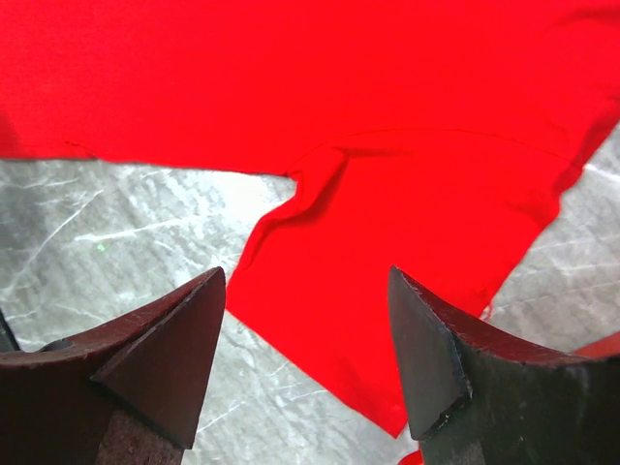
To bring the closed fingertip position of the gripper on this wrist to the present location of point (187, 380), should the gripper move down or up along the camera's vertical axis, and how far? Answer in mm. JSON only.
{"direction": "down", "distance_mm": 24}

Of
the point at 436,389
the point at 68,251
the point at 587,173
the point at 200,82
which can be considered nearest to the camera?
the point at 436,389

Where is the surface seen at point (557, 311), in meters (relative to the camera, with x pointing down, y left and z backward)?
(0.053, -0.156, -0.246)

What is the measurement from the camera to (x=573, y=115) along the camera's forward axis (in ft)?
0.765

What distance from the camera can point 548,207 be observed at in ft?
0.787

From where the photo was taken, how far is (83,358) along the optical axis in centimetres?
6.4

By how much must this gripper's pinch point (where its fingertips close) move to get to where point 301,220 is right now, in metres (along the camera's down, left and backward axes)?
(-0.026, 0.006, -0.128)

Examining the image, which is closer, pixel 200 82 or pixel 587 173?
pixel 587 173

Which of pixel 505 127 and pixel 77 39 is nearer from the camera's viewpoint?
pixel 505 127

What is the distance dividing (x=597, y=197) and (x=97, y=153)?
0.367 m

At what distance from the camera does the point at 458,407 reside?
7.3cm

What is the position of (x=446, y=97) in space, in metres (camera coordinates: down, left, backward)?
(-0.088, -0.085, -0.250)

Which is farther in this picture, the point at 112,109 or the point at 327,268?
the point at 112,109

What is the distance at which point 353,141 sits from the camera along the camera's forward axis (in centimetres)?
26.5

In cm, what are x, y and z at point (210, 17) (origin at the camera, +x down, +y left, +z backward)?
(-15.9, 8.0, -28.3)

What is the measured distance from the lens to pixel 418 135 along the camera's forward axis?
0.255 meters

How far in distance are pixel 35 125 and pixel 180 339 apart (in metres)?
0.320

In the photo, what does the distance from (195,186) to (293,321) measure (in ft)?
0.418

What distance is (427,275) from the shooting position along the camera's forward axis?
261mm

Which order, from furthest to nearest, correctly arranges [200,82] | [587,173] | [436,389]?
[200,82]
[587,173]
[436,389]

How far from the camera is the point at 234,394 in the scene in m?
0.295

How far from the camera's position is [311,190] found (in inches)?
10.75

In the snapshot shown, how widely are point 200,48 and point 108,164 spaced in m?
0.120

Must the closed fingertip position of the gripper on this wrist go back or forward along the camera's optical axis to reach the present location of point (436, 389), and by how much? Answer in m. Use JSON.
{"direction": "back", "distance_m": 0.063}

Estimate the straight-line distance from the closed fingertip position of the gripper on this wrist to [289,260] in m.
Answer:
0.132

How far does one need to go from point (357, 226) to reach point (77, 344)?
8.20 inches

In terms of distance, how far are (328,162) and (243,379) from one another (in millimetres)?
177
